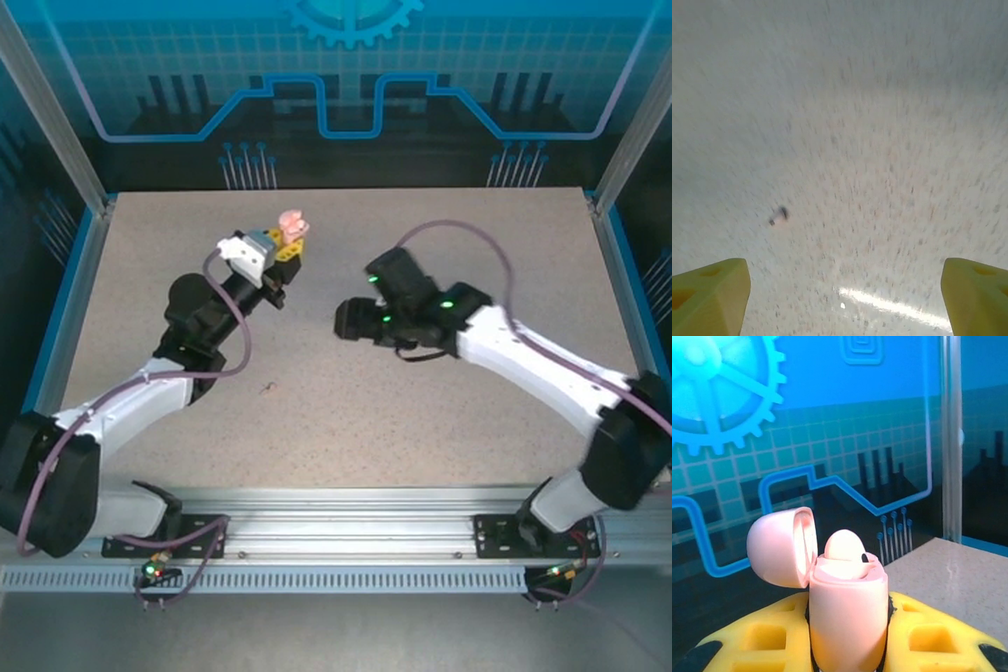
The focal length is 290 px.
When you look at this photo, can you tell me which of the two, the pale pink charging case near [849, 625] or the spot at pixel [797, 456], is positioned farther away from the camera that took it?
The spot at pixel [797, 456].
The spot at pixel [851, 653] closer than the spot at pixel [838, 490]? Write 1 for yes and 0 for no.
1
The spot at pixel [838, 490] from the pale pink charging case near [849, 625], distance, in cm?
55.1 cm.
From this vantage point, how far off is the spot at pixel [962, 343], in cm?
71.7 cm.
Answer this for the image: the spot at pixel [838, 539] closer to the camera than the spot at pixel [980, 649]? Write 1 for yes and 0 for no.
0
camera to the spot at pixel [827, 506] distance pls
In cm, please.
60.4 cm.
